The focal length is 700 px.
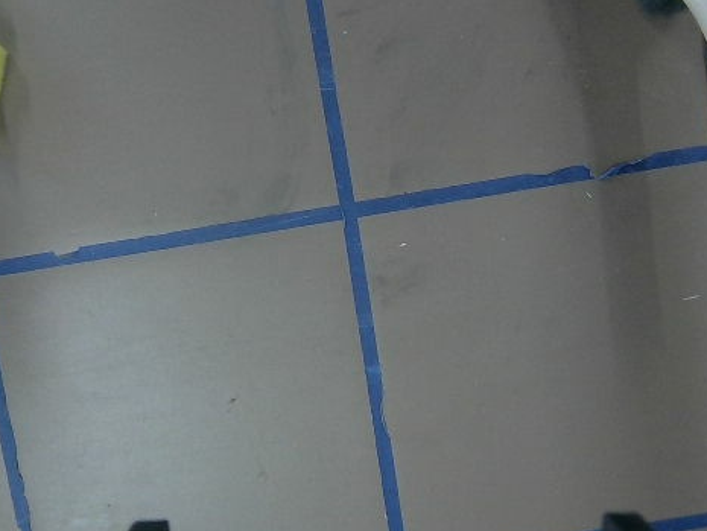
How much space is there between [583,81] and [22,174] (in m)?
0.36

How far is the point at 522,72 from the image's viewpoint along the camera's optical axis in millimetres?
440

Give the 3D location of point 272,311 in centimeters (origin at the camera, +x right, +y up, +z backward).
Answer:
(-5.2, -2.9, -45.2)

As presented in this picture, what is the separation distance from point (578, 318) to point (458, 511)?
0.15m

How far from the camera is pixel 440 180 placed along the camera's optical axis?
0.45 m

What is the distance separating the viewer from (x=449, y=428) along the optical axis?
0.46 metres

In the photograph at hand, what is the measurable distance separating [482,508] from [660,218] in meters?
0.22

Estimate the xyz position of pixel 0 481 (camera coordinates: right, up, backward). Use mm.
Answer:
(-235, -144, -461)

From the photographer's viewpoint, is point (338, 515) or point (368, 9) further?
point (338, 515)

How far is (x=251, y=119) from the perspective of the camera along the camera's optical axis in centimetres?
44.0

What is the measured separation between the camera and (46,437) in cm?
45.8

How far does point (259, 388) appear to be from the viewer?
45.7 centimetres

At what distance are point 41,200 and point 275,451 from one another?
22.1 cm

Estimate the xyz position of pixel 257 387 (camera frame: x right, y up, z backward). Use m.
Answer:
(-0.063, -0.079, -0.457)

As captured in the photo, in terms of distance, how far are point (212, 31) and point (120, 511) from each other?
318 millimetres

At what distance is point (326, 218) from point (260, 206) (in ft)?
0.14

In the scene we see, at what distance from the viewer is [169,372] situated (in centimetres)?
45.5

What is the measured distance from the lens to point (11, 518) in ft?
1.52

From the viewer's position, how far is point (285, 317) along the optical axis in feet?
1.49

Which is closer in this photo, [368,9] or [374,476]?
[368,9]
